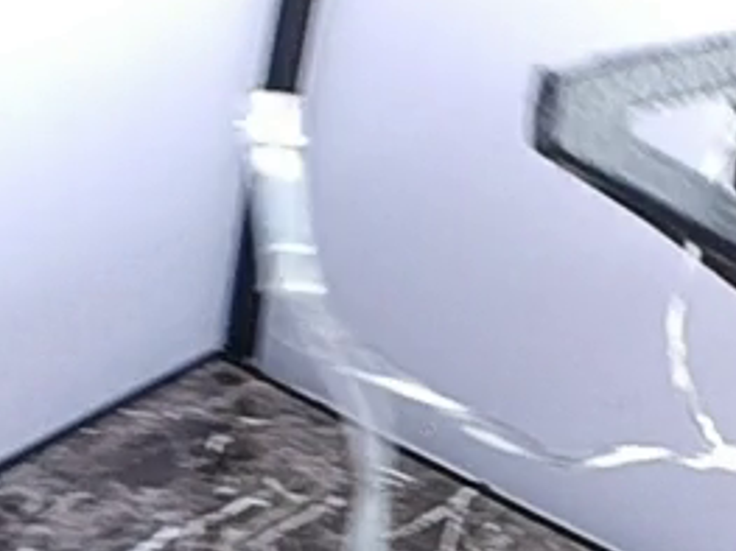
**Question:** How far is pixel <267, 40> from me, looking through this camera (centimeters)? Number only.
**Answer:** 90.6

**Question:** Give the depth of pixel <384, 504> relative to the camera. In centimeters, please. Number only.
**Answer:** 79.8

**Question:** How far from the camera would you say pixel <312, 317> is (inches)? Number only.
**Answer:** 39.4

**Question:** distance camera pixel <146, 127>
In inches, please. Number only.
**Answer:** 32.0

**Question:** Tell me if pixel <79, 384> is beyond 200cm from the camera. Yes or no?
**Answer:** No.

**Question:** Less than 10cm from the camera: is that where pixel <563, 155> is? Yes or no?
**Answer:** No.

